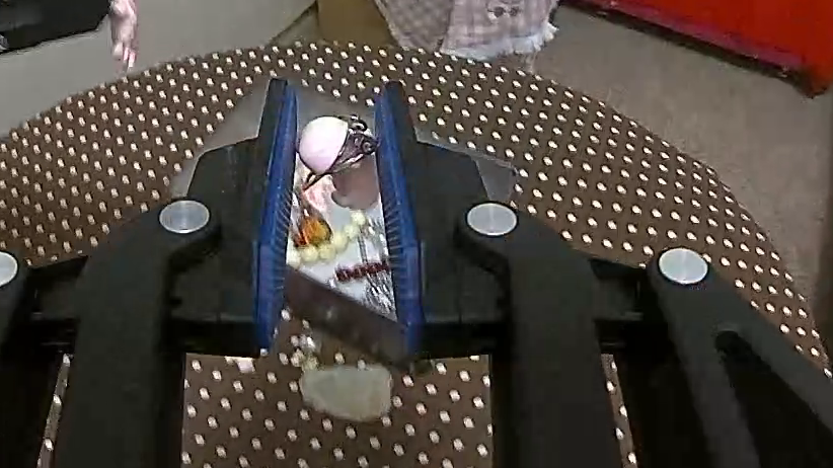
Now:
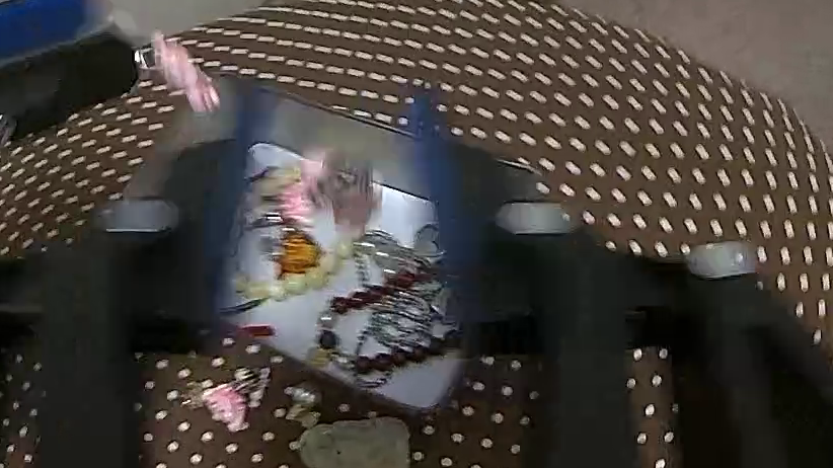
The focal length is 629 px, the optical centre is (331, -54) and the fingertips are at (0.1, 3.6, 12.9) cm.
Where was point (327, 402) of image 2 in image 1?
[325, 351]
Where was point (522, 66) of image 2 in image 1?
[501, 117]
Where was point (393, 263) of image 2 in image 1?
[387, 245]
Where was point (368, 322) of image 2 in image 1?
[365, 290]
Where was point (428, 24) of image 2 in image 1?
[414, 70]
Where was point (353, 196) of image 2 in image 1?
[359, 177]
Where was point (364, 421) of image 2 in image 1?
[355, 369]
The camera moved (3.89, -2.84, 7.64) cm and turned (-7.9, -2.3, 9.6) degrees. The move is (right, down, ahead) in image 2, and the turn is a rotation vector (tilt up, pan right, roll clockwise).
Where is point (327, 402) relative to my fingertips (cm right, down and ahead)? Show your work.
Match in image 1: (325, 351)
Lens distortion: too large to triangulate
Depth: about 20.4 cm
Right of the camera: about -0.1 cm
Down from the camera: about 18.4 cm
From the fingertips = (right, down, depth) - fingertips = (-0.1, 18.4, 20.4) - (0.1, 3.6, 12.9) = (-0.2, 14.8, 7.5) cm
Would the fingertips close on that exact spot? no
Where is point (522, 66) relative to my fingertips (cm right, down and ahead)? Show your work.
Match in image 1: (501, 117)
Lens distortion: small
Corrected for the turn = (501, 117) rotated by (7.9, 2.3, -9.6) degrees = (543, -4)
Parallax in y = -4 - 66 = -70 px
Pixels from centre = -4 - (-54) = 50 px
Depth = (focal length * move down - pixels from centre * move ahead) / parallax = (629 * (-2.84) - 50 * 7.64) / (-70) = (-1786.36 - 382) / (-70) = -2168.36 / (-70) = 31.0 cm
Right of the camera: about 9.9 cm
Down from the camera: about 6.2 cm
From the fingertips = (right, down, depth) - fingertips = (9.9, 6.2, 31.0) - (0.1, 3.6, 12.9) = (9.8, 2.6, 18.1) cm
Would the fingertips close on that exact spot? no
